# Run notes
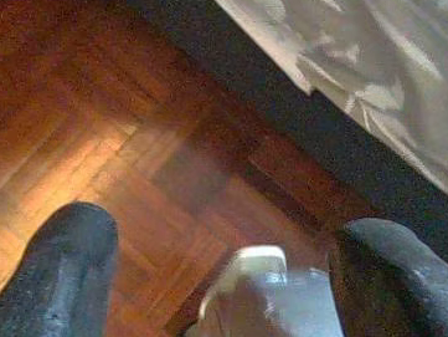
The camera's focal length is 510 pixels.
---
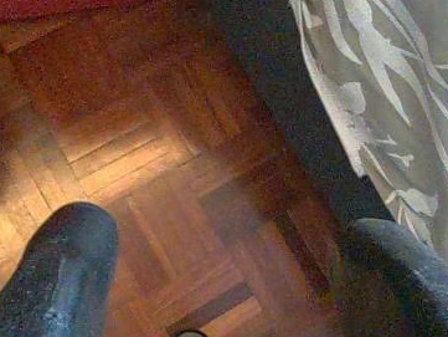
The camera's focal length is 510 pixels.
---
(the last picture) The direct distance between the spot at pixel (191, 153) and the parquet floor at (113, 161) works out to 10.7 centimetres.
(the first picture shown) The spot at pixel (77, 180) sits 59.6 centimetres from the camera.
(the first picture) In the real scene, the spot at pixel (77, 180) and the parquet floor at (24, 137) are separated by 8.3 centimetres, point to point.
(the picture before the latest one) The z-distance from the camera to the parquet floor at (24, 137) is 59.3 centimetres.
